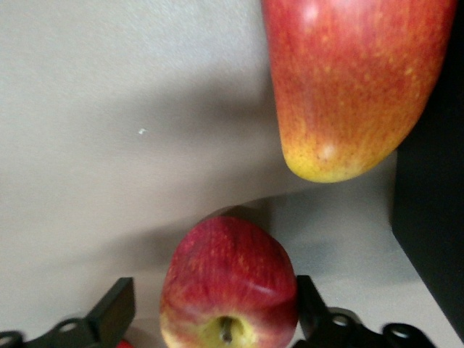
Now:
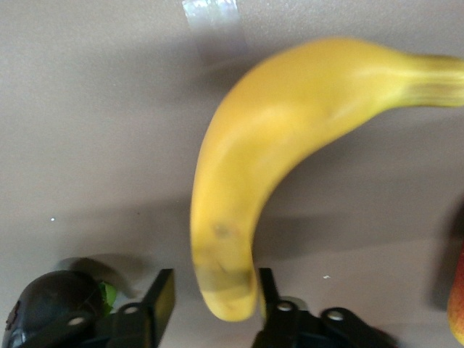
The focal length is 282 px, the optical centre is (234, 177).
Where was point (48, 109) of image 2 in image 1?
out of view
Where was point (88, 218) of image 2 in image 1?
out of view
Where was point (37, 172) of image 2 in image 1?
out of view
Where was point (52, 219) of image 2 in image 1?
out of view
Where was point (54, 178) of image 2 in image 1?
out of view
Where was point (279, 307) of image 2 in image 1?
on the gripper
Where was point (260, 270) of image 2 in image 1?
on the gripper
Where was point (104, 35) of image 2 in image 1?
out of view
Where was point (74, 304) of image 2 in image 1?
out of view
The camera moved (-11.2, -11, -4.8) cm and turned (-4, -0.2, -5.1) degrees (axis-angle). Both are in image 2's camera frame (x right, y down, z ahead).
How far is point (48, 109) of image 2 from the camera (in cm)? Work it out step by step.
In image 1: out of view, so can't triangulate
Depth ≈ 15.5 cm
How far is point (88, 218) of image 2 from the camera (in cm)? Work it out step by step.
In image 1: out of view, so can't triangulate
Depth ≈ 18.8 cm
